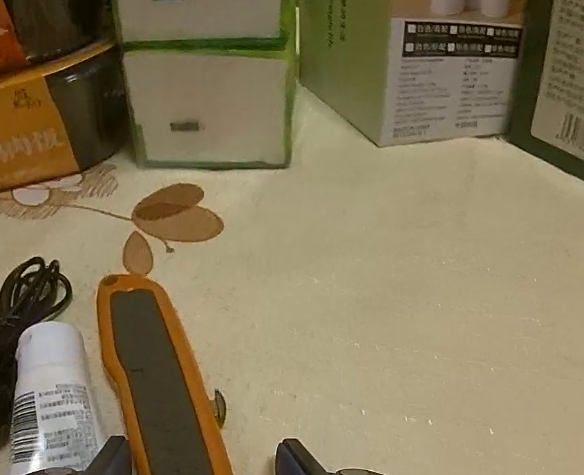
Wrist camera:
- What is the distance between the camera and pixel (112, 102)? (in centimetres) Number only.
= 31.0
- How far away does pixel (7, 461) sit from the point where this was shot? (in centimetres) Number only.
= 15.5
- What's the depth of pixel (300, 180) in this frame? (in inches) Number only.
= 12.4
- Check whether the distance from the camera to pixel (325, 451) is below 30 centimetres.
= yes
